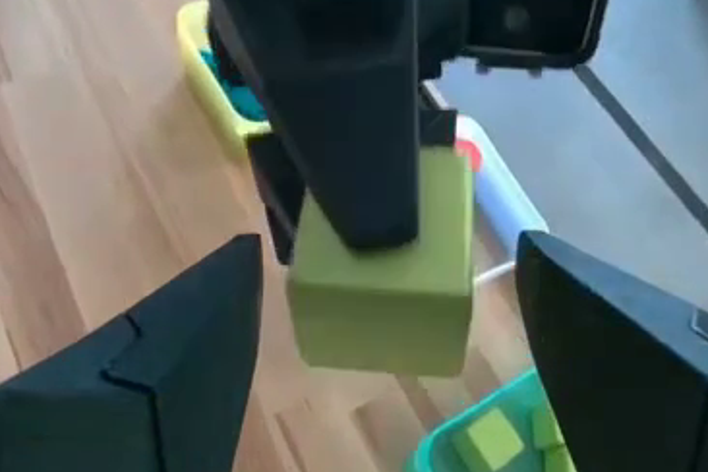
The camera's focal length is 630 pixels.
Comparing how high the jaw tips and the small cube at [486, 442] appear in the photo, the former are higher.
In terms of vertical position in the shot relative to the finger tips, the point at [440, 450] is further down.
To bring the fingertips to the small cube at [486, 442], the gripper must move 8.7 cm right, 26.8 cm down and 22.1 cm forward.
